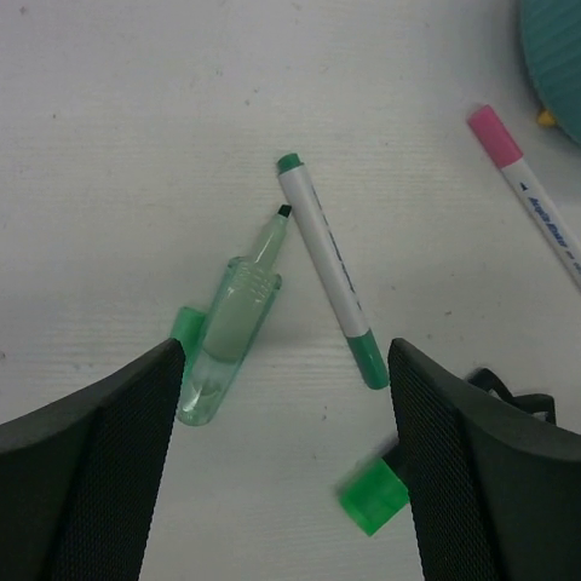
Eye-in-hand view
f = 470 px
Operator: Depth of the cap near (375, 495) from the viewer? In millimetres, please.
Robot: 237 mm
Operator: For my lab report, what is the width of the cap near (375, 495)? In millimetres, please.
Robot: 31 mm
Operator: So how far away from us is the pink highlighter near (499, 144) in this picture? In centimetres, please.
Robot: 23 cm
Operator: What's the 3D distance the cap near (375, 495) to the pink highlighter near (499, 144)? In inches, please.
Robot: 7 in
